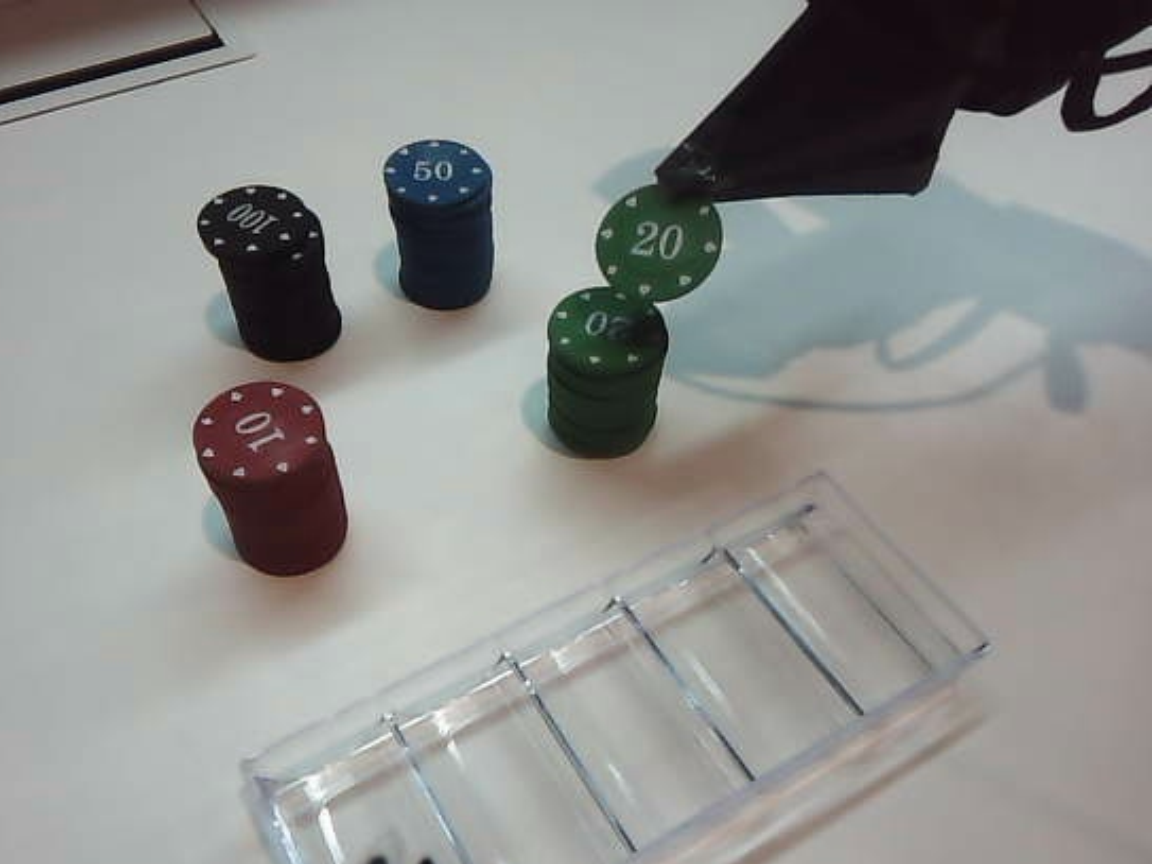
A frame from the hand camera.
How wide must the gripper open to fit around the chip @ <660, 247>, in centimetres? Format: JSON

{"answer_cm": 3.7}

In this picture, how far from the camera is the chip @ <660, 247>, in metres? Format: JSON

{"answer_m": 0.301}

